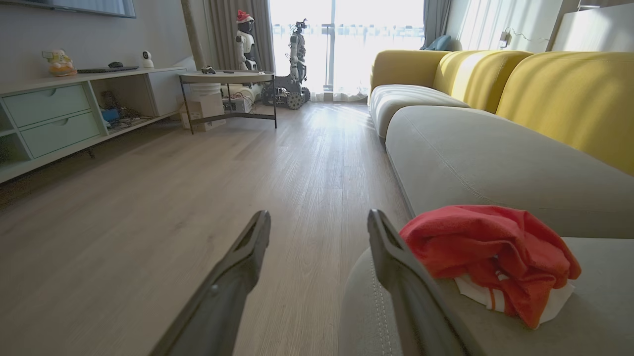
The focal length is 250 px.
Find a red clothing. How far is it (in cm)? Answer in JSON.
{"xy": [478, 240], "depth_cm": 25.9}
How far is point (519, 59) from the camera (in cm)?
138.9
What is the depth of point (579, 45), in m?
1.255
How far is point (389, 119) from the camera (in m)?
1.690
